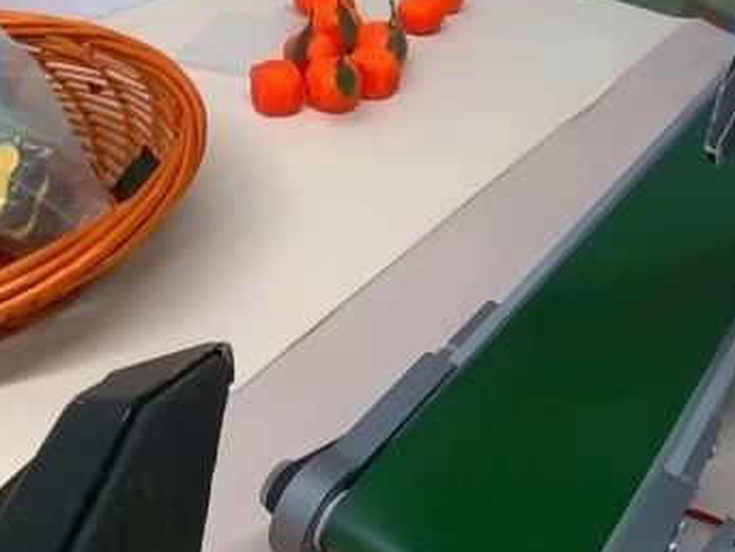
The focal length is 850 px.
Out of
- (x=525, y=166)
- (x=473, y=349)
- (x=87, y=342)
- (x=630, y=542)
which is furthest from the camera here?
(x=525, y=166)

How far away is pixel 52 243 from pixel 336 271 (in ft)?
0.468

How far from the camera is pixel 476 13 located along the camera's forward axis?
2.379 feet

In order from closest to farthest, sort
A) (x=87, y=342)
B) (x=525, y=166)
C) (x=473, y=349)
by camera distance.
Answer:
1. (x=473, y=349)
2. (x=87, y=342)
3. (x=525, y=166)

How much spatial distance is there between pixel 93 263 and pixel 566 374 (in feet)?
0.637

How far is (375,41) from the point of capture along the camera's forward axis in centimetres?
60.6

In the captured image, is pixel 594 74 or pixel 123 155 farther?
pixel 594 74

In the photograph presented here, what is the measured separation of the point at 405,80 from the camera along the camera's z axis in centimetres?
61.8

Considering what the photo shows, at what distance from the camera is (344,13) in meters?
0.632

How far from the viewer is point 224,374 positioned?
0.102m

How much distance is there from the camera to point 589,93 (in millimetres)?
617

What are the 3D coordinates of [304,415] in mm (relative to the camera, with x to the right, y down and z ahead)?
(-27, 60, 364)

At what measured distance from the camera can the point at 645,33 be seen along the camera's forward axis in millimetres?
712

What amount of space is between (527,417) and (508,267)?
0.179m

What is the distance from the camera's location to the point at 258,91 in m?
0.558

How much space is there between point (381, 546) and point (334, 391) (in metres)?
0.136

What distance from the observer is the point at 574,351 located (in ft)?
0.998

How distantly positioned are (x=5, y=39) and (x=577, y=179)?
32.0cm

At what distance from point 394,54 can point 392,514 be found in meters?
0.412

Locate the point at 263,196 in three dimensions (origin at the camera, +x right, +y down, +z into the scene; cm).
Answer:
(-5.8, -4.4, 49.1)

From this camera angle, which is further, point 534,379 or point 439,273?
point 439,273

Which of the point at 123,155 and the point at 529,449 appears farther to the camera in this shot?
the point at 123,155

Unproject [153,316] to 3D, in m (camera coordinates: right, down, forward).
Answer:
(-0.100, 0.020, 0.409)
